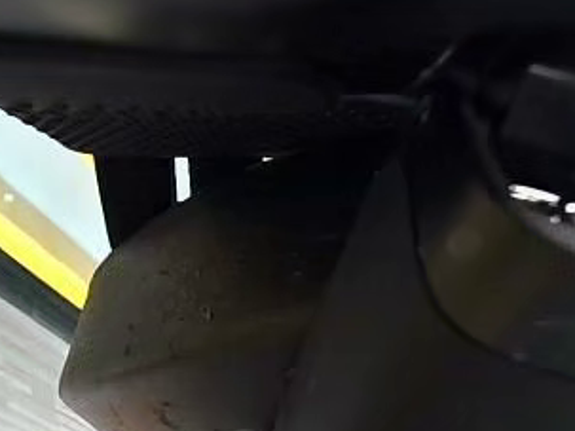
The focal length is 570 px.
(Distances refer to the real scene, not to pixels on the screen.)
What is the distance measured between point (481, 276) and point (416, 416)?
21 mm

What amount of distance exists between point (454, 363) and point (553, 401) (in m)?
0.01

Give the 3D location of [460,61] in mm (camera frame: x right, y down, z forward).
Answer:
(18, -16, 65)

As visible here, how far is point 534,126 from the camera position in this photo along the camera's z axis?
0.07 meters

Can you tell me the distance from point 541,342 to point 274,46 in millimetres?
42

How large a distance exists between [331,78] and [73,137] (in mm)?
41

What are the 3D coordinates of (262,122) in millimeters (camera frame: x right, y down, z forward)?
(-3, -12, 78)

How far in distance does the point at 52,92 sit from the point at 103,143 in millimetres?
20

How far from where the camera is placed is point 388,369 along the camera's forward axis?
70mm

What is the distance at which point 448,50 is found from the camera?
6.3 centimetres

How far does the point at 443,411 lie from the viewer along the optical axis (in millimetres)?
68

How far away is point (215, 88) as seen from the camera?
0.06m

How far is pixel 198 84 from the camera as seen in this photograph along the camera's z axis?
64 mm

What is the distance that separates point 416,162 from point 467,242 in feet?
0.04

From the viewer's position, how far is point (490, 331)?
0.06m

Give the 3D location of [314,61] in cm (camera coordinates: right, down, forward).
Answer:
(0.3, -1.6, 6.2)

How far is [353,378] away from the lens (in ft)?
0.25

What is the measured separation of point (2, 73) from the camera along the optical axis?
6.3cm
